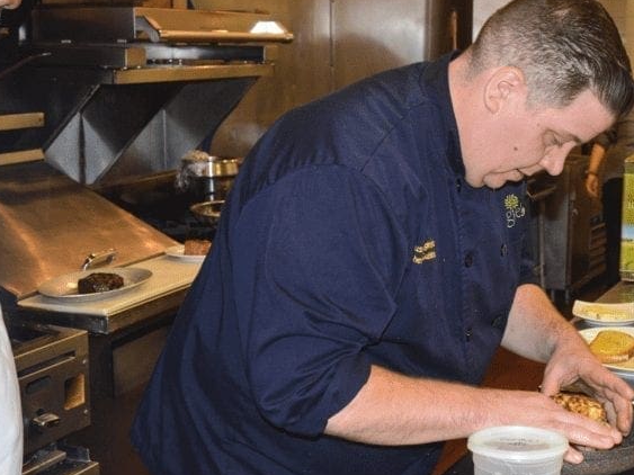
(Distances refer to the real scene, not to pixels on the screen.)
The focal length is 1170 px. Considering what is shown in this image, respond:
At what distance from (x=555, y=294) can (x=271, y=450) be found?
5332mm

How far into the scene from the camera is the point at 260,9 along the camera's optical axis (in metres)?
5.23

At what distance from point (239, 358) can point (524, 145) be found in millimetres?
602

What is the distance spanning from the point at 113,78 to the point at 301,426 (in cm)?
224

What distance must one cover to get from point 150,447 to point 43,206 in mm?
1898

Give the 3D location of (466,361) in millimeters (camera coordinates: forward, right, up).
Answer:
(2093, 270, -224)

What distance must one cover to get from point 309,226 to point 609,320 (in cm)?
128

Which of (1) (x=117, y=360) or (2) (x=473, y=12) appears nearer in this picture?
(1) (x=117, y=360)

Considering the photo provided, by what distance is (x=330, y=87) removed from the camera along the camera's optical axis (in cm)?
601

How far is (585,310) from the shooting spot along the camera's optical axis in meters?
2.88

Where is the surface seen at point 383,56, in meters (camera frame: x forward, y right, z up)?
(6.57, 0.37, 1.02)

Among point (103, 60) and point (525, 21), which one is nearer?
point (525, 21)

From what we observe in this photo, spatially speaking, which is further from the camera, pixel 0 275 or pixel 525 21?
pixel 0 275

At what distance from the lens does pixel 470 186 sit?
2.06 metres

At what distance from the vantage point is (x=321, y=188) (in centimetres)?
178

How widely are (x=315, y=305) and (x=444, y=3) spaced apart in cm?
556

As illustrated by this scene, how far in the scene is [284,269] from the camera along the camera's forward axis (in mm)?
1731

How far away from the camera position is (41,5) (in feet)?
12.9

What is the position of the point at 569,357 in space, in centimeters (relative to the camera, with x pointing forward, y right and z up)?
(216, 47, -22)

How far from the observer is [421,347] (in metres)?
1.98

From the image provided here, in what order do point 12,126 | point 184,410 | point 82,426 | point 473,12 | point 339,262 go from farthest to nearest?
point 473,12, point 12,126, point 82,426, point 184,410, point 339,262

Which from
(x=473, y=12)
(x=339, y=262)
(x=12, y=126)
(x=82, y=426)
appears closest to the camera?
(x=339, y=262)

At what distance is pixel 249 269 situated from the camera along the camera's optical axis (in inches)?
70.4
